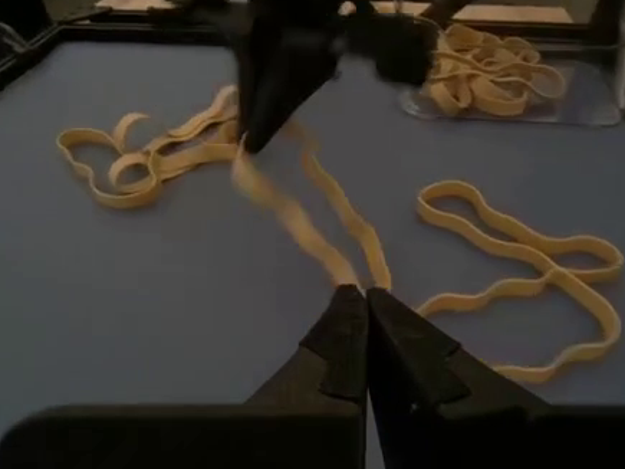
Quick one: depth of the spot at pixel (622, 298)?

318mm

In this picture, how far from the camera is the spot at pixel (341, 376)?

65mm

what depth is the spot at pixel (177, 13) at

655mm

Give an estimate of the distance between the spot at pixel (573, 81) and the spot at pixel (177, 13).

526mm

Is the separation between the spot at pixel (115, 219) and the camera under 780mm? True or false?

true

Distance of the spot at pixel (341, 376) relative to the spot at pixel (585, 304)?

305mm

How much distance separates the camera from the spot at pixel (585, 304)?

309mm

